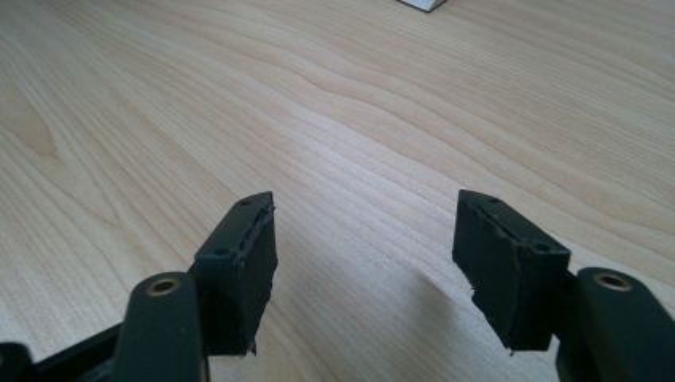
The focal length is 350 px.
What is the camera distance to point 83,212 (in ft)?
0.43

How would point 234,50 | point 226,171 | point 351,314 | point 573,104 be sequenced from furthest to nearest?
point 234,50, point 573,104, point 226,171, point 351,314

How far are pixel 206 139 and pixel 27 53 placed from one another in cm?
12.8

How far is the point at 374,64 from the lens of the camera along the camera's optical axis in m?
0.18

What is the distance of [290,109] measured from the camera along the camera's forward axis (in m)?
0.16

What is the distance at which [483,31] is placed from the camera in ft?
0.67

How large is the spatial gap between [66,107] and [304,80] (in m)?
0.12

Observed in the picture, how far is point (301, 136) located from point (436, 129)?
0.06m

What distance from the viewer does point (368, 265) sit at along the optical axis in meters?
0.12

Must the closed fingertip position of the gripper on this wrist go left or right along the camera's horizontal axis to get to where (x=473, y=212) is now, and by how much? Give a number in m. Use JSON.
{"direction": "right", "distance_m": 0.025}

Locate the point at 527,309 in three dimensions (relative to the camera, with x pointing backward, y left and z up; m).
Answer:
(-0.068, -0.038, -0.024)

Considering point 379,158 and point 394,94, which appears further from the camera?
point 394,94

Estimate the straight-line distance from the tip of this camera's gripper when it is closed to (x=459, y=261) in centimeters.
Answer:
3.3

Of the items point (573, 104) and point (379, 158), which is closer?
point (379, 158)

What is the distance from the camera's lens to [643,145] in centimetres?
15.3

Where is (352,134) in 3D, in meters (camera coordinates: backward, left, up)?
(-0.155, -0.007, 0.025)

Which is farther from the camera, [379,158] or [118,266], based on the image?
[379,158]

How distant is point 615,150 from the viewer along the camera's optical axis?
0.15 meters

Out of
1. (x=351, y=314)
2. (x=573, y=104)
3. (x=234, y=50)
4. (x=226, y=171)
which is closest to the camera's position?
(x=351, y=314)

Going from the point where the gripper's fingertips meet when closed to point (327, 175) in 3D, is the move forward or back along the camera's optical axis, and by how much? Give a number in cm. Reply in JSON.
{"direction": "forward", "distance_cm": 2.9}

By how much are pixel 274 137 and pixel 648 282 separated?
0.15 meters

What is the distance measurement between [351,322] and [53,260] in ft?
0.34

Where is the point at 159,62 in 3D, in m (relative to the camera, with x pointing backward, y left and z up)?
(-0.184, 0.095, 0.068)

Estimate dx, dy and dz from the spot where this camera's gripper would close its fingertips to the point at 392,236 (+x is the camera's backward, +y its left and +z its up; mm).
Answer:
(-14, -11, -10)

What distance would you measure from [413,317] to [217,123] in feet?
0.38

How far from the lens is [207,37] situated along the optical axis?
0.651ft

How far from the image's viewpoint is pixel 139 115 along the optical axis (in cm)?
16.1
